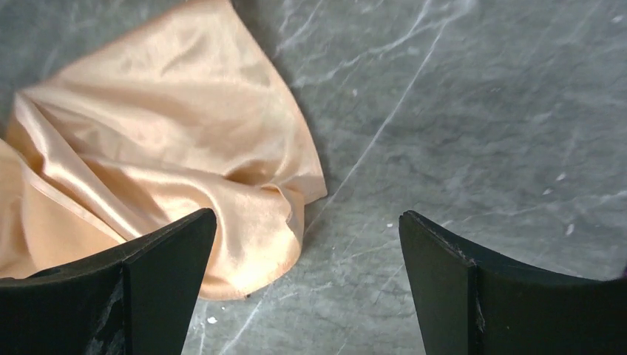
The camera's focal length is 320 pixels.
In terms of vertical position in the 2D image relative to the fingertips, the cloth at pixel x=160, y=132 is further up.
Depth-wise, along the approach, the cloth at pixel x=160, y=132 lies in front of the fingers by 126 mm.
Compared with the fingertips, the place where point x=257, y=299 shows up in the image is lower.
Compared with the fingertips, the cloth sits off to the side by 134 mm to the left.
